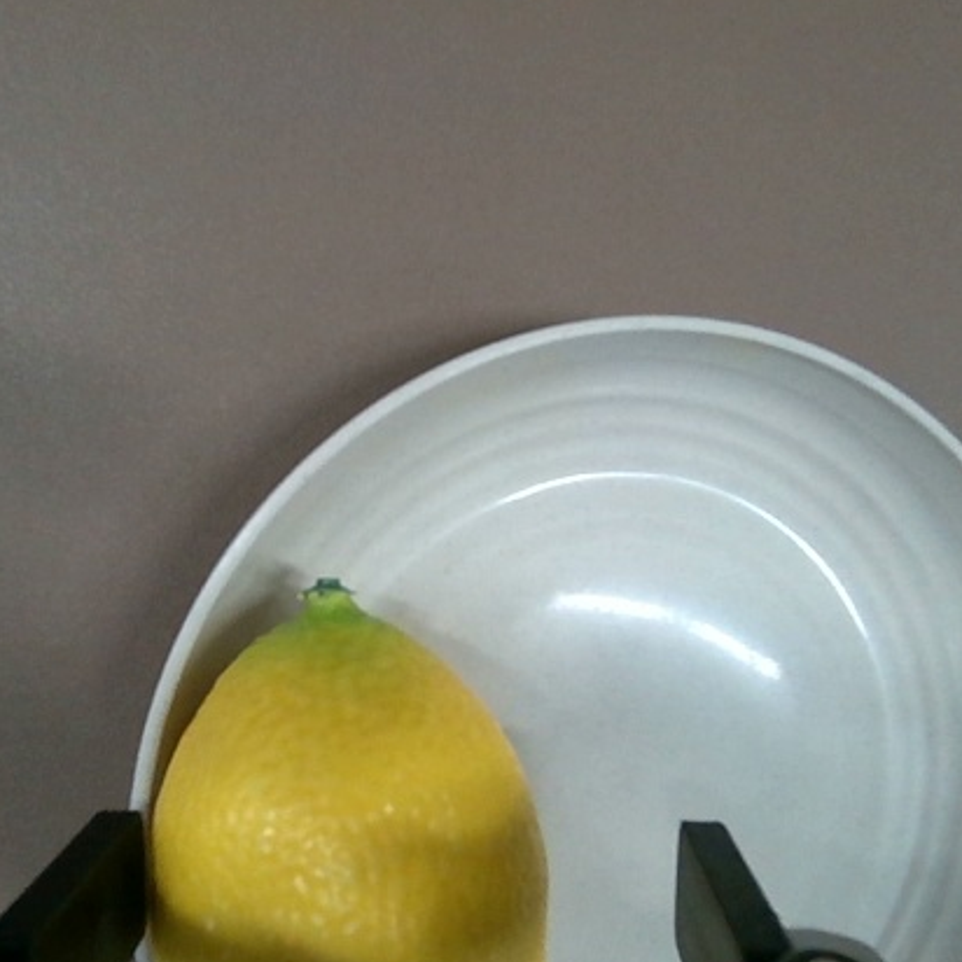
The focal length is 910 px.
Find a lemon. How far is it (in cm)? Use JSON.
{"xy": [351, 855], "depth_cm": 13.0}
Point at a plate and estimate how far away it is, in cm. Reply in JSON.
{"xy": [734, 591], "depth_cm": 19.1}
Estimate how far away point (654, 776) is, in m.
0.191
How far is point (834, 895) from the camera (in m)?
0.197
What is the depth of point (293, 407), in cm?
18.1
